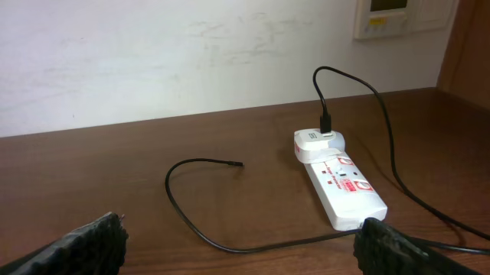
Give me the side offset to the white adapter at (318, 143), measured from the fingertips.
Answer: Something like 10.7 cm right.
How far off are the gripper fingertips from the white power strip at (346, 189)?
Answer: About 25.4 cm straight-line.
Approach-axis distance from fingertips to the white adapter at (318, 143), please.
Answer: 25.0 cm along the approach axis.
